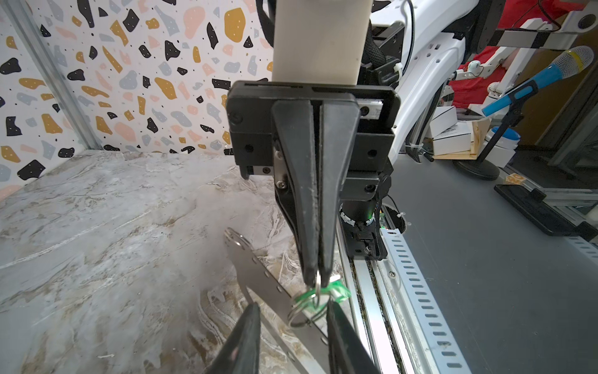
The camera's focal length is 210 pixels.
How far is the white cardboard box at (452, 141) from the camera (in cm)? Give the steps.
True size ≈ 7.6 cm
Edges: (450, 126), (454, 152)
Size in pixels = √((454 − 450)² + (152 − 126)²) = 26 px
Distance from the camera = focal length × true size ÷ size in pixels = 210 × 7.6 ÷ 26 = 61.4 cm
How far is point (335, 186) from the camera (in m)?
0.094
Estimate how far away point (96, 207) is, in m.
0.443
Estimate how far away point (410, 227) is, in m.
0.437
